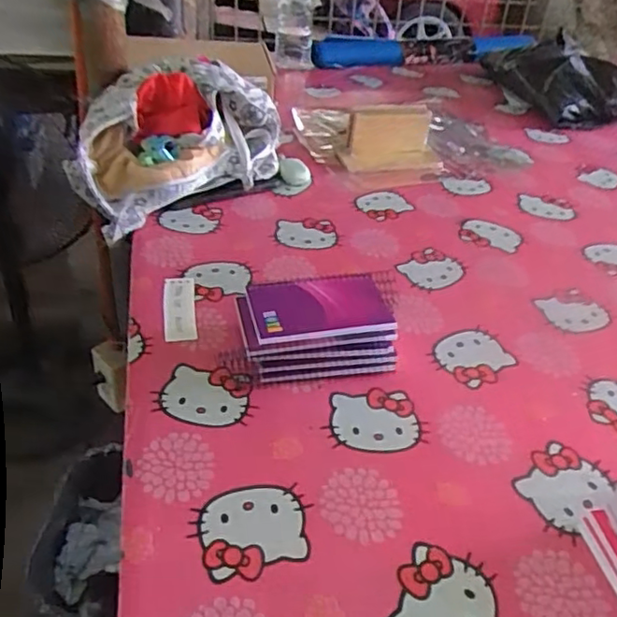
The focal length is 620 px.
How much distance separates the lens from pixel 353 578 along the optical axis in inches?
17.07

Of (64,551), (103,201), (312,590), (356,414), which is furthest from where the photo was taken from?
(64,551)

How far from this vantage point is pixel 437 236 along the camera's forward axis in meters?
0.810

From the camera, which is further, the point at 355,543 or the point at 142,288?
the point at 142,288

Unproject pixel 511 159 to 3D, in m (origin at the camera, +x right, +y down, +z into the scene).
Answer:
(0.340, -0.249, 1.033)

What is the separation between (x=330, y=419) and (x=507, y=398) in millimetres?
173

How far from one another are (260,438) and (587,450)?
28.5 cm

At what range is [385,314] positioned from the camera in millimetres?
571

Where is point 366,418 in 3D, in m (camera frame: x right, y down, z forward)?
(0.052, 0.098, 0.553)

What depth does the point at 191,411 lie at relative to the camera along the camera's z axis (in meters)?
0.550

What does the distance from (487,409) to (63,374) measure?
135.4 centimetres

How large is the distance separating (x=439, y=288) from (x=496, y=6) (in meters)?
1.150

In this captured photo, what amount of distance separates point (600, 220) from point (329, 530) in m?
0.653

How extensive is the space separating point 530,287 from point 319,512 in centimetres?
41.6

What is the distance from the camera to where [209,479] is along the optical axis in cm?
49.3

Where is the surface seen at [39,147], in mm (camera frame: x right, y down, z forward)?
(-818, -491, 1880)

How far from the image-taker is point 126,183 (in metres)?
0.802

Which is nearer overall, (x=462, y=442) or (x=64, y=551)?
(x=462, y=442)

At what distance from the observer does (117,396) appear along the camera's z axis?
3.884 ft

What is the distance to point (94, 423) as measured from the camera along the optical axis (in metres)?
1.638

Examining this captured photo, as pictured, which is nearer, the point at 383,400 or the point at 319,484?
the point at 319,484

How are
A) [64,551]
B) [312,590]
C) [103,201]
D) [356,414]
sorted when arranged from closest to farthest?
1. [312,590]
2. [356,414]
3. [103,201]
4. [64,551]

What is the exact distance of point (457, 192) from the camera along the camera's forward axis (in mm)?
927
